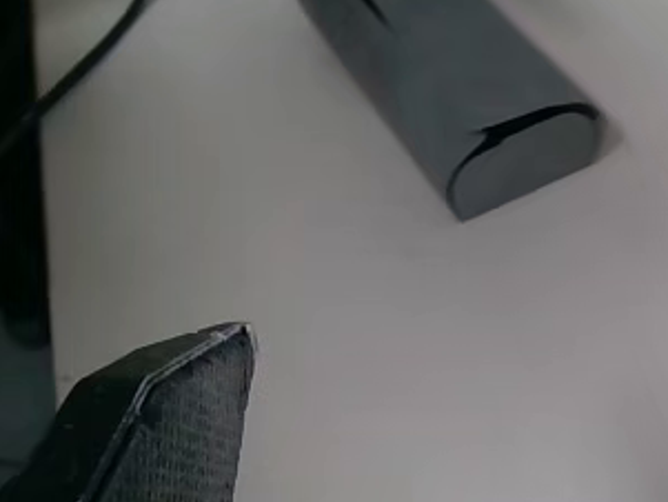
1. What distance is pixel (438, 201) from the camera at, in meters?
0.316 m
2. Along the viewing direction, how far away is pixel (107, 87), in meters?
0.407 m
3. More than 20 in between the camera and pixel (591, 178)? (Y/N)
N
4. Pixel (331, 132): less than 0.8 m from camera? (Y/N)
Y
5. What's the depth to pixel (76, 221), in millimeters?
353 mm
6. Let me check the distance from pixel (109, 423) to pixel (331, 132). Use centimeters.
29.0 cm
